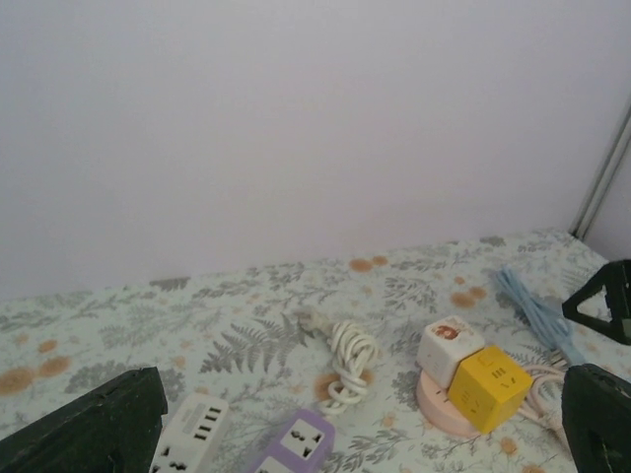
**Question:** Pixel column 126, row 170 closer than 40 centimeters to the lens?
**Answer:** no

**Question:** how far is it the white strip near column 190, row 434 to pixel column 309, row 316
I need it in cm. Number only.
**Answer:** 21.6

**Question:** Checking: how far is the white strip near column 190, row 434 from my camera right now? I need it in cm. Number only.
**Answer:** 43.4

